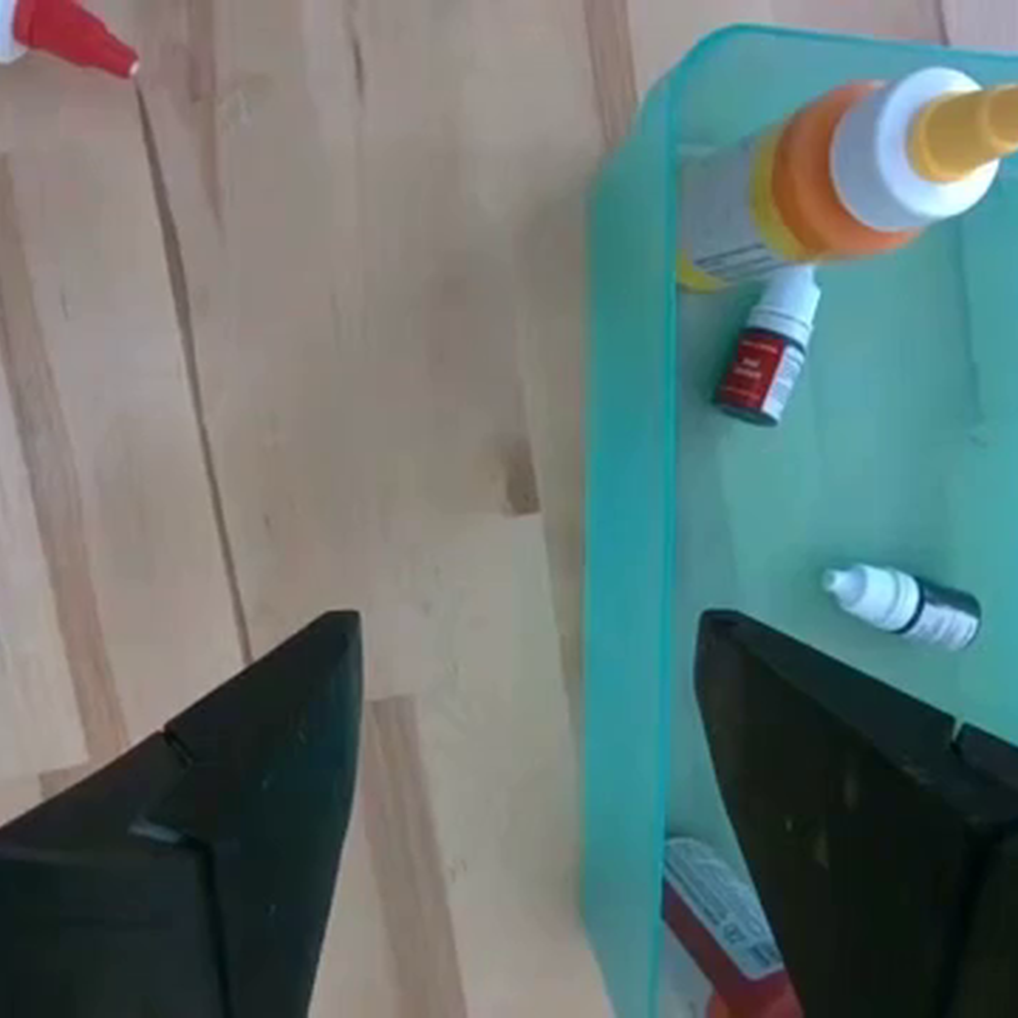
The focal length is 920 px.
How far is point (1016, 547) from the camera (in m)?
0.296
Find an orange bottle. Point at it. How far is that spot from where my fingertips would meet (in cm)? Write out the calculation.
Where the fingertips would meet: pixel (549, 662), depth ≈ 10.9 cm
Orange bottle: pixel (827, 188), depth ≈ 18.3 cm
Forward = object depth - fingertip depth = 18.3 - 10.9 = 7.4 cm
Right of the fingertips ≈ 6.3 cm
Down from the fingertips ≈ -8.2 cm
Total distance = √(forward² + right² + down²) = √(7.4² + 6.3² + (-8.2)²) = 12.7 cm
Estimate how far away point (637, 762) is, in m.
0.223
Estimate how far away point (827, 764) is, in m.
0.081
